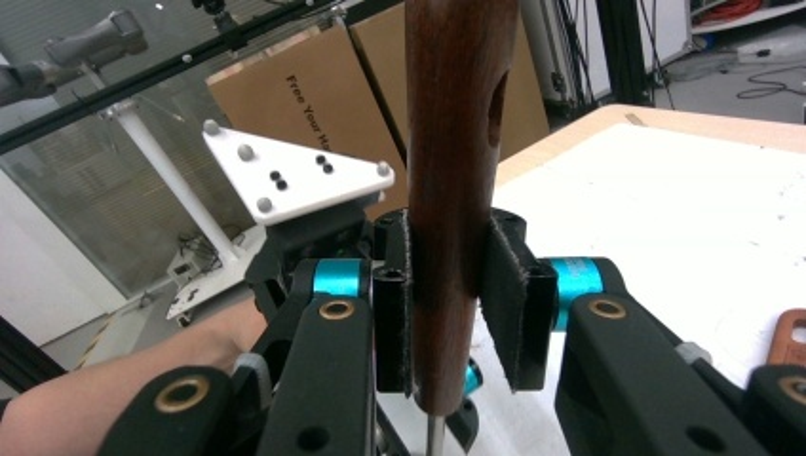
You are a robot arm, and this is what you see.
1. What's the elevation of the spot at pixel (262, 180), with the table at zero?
22.7 centimeters
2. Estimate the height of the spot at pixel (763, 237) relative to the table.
0.0 centimeters
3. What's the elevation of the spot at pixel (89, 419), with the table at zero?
11.0 centimeters
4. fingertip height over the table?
20.4 centimeters
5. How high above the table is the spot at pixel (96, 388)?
12.4 centimeters
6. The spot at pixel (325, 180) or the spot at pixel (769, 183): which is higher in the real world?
the spot at pixel (325, 180)
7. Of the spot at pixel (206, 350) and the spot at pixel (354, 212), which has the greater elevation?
the spot at pixel (354, 212)
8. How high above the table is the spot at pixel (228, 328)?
13.6 centimeters
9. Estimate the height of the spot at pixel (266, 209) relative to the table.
22.0 centimeters
